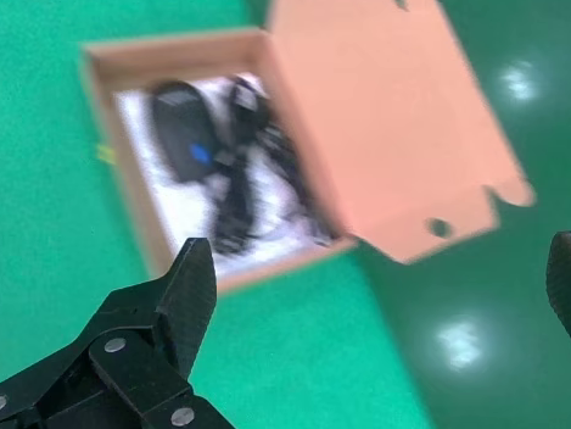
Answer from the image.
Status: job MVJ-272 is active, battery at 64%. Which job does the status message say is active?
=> The active job is MVJ-272.
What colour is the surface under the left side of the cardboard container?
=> The surface there is green.
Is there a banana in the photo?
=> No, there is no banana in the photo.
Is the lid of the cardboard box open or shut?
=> Open
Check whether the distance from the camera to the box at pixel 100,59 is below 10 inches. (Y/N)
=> N
